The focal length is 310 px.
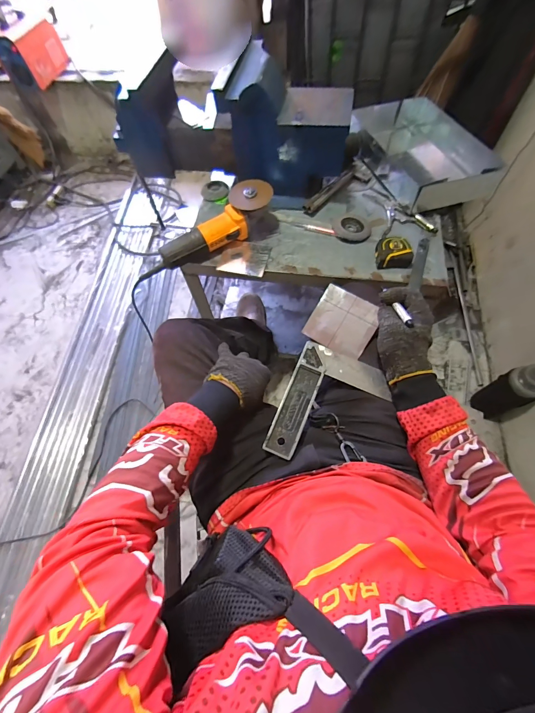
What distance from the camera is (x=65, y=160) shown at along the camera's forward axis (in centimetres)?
193.3

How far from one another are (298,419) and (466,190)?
2.261ft

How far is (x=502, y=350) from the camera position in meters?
1.088

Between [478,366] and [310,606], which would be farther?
[478,366]

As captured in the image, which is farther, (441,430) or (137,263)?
(137,263)

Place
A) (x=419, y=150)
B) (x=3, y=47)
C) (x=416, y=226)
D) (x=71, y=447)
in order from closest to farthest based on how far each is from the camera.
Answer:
(x=416, y=226) < (x=419, y=150) < (x=71, y=447) < (x=3, y=47)

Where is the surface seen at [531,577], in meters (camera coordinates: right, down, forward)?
(0.240, 0.202, 0.279)

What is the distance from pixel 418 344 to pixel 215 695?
16.55 inches

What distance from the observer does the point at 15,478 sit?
1039mm

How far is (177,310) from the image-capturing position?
1.333 meters

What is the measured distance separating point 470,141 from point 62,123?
6.775ft

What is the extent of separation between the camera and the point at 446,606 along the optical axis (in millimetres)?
239

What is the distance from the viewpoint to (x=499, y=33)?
1078 mm

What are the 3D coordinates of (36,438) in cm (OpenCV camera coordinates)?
(-83.3, 29.7, 110.6)

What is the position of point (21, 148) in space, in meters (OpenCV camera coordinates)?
(-1.344, -1.138, 1.676)

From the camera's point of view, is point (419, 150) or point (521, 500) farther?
point (419, 150)

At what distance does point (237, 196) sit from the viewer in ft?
2.276

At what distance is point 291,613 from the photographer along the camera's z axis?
0.245m

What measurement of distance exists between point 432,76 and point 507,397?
1.324 metres

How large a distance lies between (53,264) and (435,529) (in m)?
1.791

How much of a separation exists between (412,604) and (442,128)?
1.091 metres

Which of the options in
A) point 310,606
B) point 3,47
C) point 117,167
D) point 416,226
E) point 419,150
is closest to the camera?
point 310,606

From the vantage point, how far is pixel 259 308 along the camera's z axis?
3.446 feet
